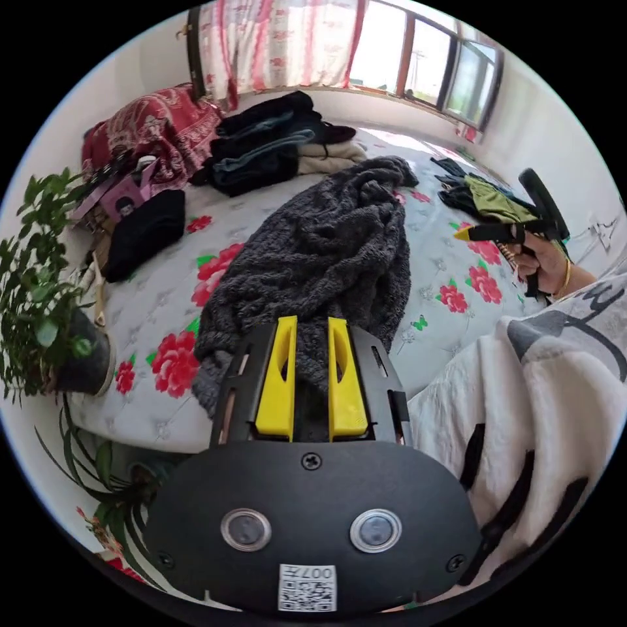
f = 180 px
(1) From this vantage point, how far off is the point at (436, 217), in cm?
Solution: about 43.1 centimetres
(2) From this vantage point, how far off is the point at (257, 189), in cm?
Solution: about 45.4 centimetres
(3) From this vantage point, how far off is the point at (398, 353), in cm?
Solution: about 27.0 centimetres
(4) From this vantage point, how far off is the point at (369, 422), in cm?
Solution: about 6.4 centimetres
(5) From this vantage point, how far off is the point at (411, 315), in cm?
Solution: about 29.7 centimetres
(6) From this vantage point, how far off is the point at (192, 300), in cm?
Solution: about 29.8 centimetres
